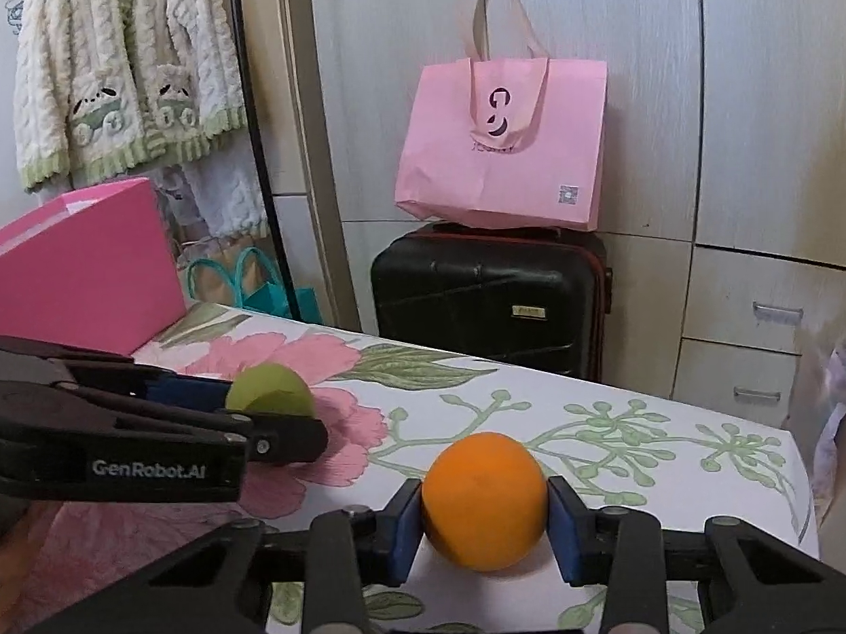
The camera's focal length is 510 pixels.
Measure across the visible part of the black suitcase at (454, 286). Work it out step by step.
Physical span ~ 37.2 cm
Edges: (371, 275), (608, 309)
Span in the image = sqrt((608 - 371)**2 + (309 - 275)**2) = 239 px
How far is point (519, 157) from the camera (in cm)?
67.5
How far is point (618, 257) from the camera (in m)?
0.847
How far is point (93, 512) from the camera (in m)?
0.177
